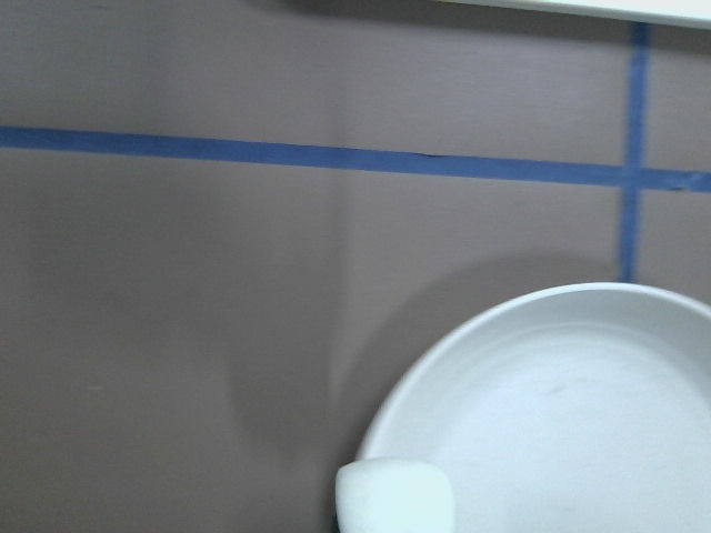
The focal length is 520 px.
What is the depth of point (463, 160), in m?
0.24
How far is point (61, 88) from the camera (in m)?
0.23
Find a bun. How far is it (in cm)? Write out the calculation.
Pixel: (394, 496)
Edge pixels: (336, 495), (453, 495)
Apparent span = 453 - 336 = 117 px
Actual span ≈ 3.3 cm
Distance = focal length × actual span / apparent span = 520 × 3.3 / 117 = 14.7 cm
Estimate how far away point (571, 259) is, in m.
0.24
